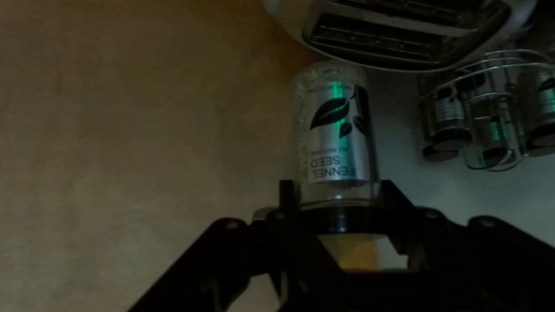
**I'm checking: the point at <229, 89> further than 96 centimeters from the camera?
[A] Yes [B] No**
[B] No

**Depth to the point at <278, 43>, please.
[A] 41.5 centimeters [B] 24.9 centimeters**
[A] 41.5 centimeters

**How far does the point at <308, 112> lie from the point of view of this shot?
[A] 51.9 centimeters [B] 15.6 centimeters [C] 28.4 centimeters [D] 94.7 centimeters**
[B] 15.6 centimeters

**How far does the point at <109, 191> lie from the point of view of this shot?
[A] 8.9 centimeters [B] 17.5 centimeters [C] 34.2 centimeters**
[C] 34.2 centimeters

